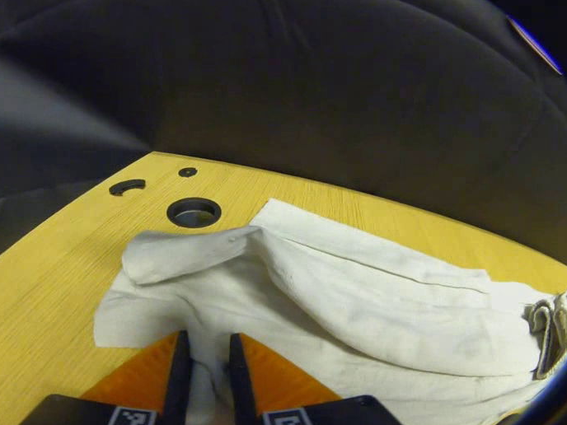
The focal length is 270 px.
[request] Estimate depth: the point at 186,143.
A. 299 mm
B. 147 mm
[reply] A
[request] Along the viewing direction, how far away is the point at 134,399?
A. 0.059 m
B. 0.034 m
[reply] A
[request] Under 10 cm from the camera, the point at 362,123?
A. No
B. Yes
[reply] A
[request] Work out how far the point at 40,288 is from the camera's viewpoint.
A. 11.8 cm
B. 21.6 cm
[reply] A
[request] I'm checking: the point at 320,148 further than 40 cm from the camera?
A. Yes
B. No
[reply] B
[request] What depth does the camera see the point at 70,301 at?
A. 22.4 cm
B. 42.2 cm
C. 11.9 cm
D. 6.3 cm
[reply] C
